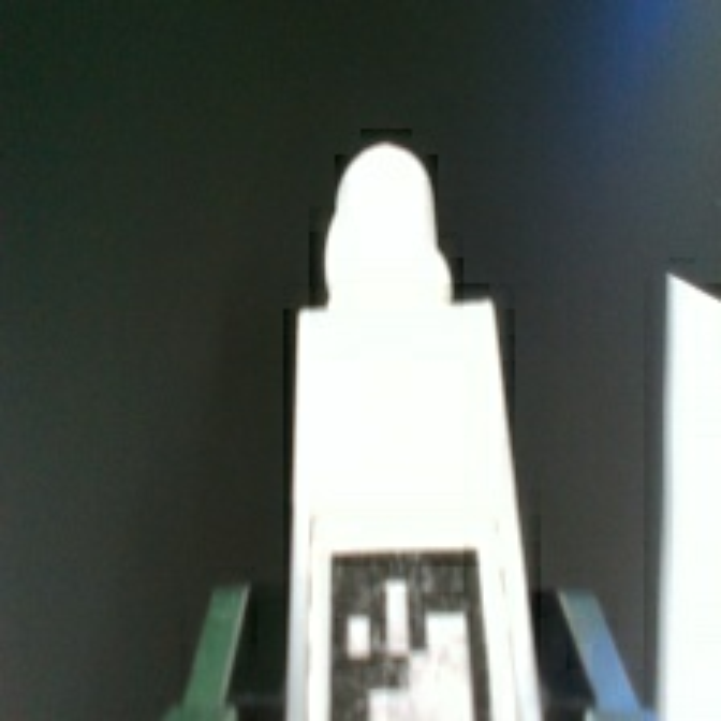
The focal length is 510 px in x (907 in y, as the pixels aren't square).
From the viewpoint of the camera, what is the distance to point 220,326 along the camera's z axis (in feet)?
0.402

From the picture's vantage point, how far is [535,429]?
12.4 cm

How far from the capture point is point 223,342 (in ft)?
0.398
